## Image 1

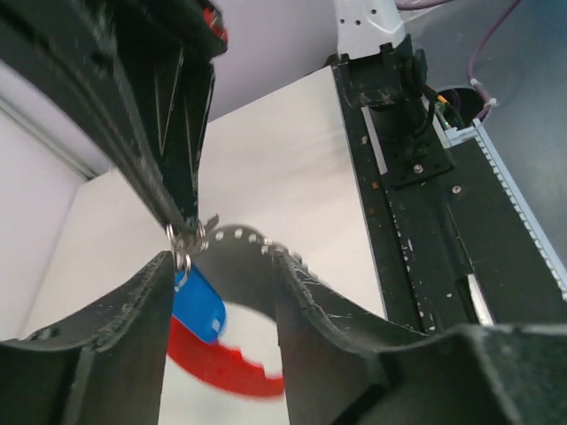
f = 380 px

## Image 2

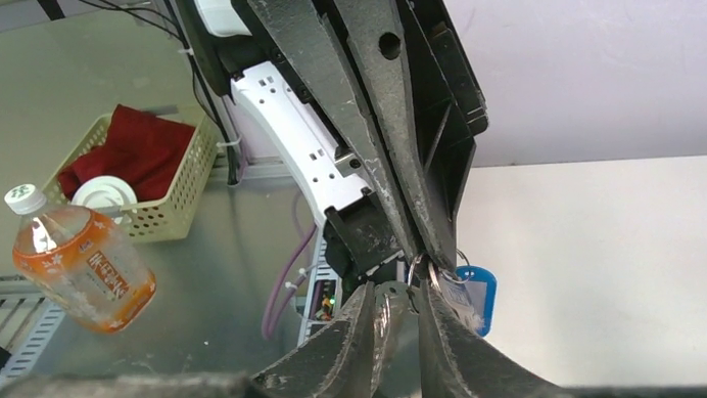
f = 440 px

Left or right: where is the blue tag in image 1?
Left
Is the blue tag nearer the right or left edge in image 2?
Right
